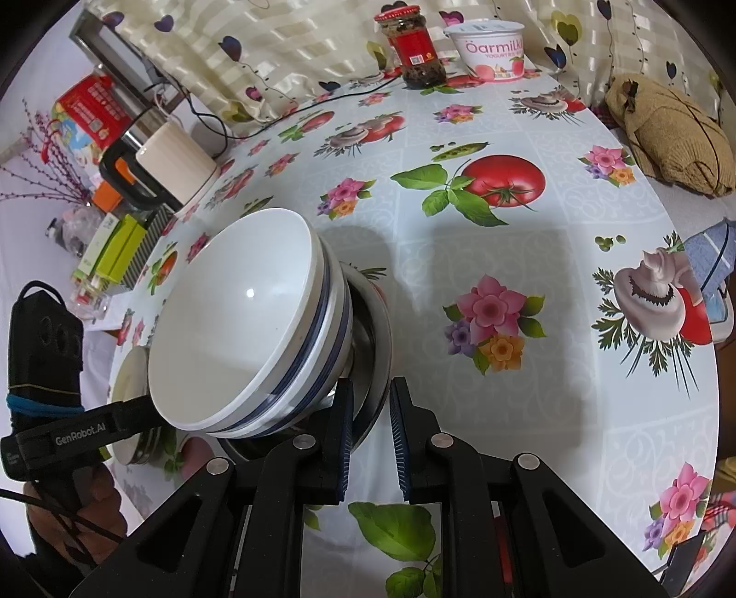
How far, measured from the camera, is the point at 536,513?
0.147 ft

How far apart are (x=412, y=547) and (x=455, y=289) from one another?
0.149 metres

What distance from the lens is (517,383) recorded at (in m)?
0.126

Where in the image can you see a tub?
[488, 48]

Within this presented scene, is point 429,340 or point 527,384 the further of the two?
point 429,340

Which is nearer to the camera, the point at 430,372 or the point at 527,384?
the point at 527,384

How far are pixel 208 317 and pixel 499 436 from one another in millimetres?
172

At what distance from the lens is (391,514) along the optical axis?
12.1cm

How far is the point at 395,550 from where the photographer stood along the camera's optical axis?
111 millimetres

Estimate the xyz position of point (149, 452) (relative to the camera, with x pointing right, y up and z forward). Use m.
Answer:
(-0.225, -0.144, 0.201)

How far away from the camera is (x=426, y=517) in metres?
0.114

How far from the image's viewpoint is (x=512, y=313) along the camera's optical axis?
14.2 centimetres

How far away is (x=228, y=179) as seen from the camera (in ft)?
1.422

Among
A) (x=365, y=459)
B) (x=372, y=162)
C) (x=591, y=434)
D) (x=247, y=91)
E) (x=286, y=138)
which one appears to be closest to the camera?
(x=591, y=434)

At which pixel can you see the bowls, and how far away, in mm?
[239, 322], 157 mm

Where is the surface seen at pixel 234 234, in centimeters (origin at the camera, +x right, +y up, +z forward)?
(-7.4, 4.4, 14.1)

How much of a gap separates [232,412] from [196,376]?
2.57 inches

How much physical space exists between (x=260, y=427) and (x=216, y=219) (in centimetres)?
36.8

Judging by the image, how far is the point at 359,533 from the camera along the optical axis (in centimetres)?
12.2
